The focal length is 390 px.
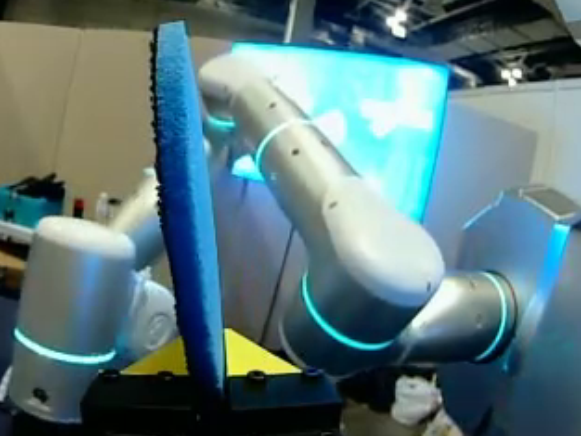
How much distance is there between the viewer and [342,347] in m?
0.374

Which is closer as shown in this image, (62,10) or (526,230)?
(526,230)

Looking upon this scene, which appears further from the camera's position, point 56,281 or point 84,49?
point 84,49

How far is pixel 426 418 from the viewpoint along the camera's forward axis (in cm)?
212.0

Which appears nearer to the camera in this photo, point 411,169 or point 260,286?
point 411,169

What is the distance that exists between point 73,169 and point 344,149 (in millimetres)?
1710

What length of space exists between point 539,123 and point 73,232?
2915 mm

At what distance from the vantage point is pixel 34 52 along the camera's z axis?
2.056m

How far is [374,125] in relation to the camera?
158.9 centimetres

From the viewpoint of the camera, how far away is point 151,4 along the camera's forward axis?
17.447 ft

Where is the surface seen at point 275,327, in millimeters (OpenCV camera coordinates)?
(-77, 689, 2412)

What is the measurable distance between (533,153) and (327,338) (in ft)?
8.841

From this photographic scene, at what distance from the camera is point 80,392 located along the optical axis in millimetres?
291

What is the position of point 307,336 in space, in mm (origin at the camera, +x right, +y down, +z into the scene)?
(20, 120, 385)

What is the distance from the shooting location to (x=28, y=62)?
206.2 centimetres

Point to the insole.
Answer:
(188, 266)

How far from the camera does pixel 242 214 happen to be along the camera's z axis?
222.1 centimetres

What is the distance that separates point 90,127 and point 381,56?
1.785 m
